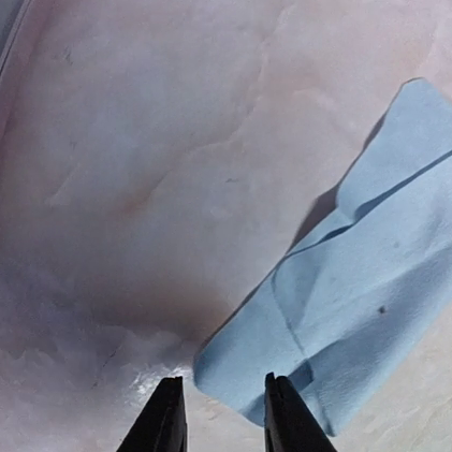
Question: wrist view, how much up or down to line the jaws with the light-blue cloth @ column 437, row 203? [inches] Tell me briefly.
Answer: Moving 1.3 inches up aligns it.

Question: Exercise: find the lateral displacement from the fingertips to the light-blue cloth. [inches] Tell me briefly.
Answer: Probably 3.1 inches right.

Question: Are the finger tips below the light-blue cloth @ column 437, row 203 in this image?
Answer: Yes.

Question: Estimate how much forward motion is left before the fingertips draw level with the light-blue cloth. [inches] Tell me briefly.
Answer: Approximately 1.8 inches.

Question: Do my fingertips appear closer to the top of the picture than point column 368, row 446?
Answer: Yes.

